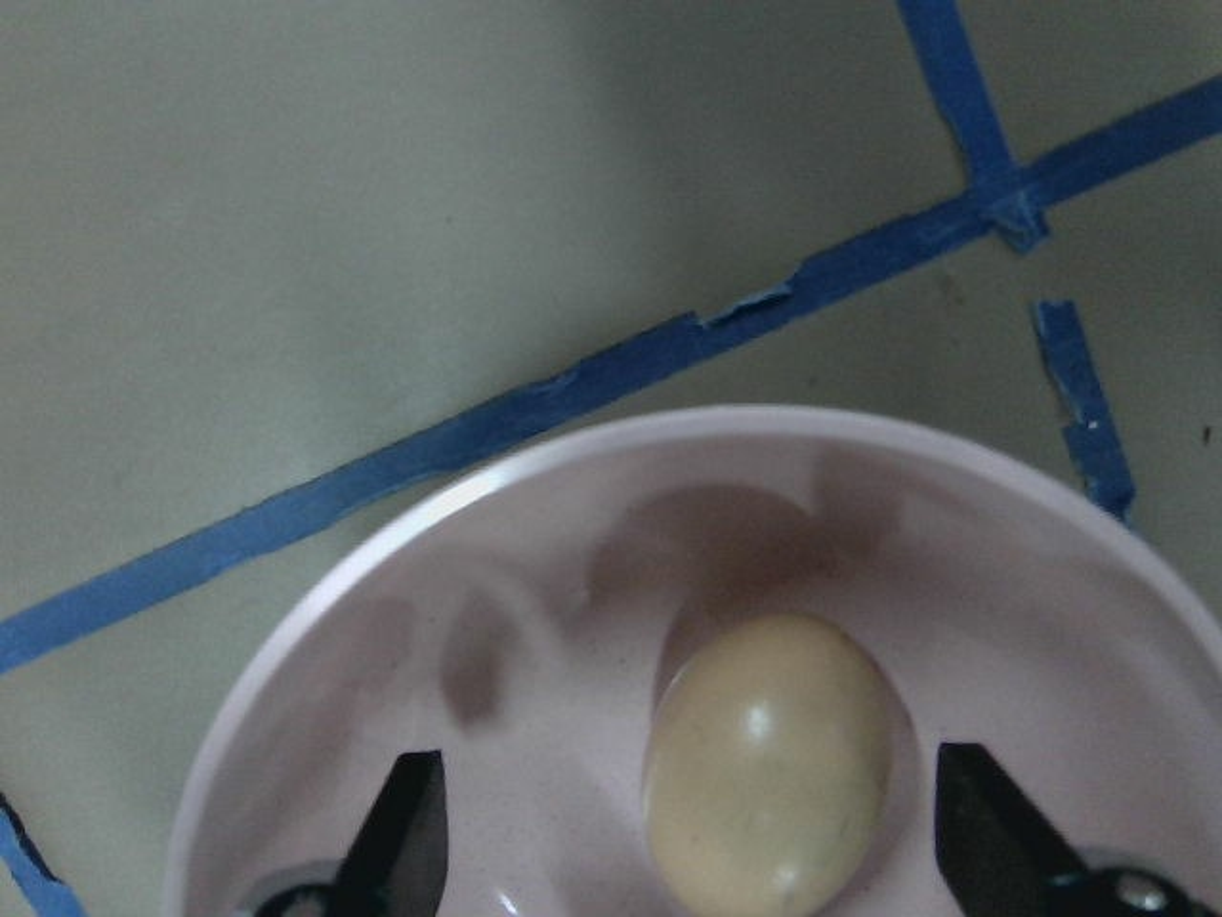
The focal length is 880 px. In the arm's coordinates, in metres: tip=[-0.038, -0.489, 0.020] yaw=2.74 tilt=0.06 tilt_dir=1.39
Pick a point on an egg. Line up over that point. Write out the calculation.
Egg: pixel (770, 763)
Where the gripper would land: (684, 778)
Offset right in the image ≈ 0.014 m
Offset up in the image ≈ 0.009 m
Image right, in the arm's axes = (cos(yaw), sin(yaw)) = (cos(2.74), sin(2.74)) = (-0.920, 0.391)
Image up, in the arm's axes = (-sin(yaw), cos(yaw)) = (-0.391, -0.920)
Move = offset right × image right + offset up × image up = 0.014 × (-0.920, 0.391) + 0.009 × (-0.391, -0.920) = (-0.016, -0.003) m
Goal = tip + move = (-0.038, -0.489) + (-0.016, -0.003) = (-0.054, -0.492) m
Length of the move = √((-0.016)² + (-0.003)²) = 0.016 m
Lined up before the move (within 0.02 m)? 0.016 < 0.02, so yes
